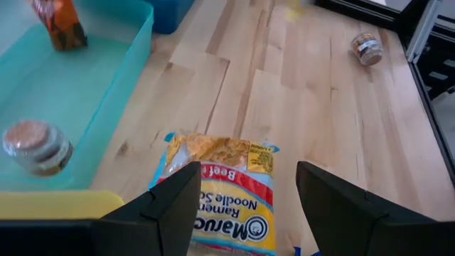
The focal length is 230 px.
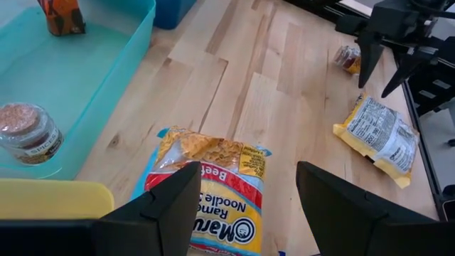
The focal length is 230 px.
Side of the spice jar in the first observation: left.
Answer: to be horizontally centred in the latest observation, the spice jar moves left.
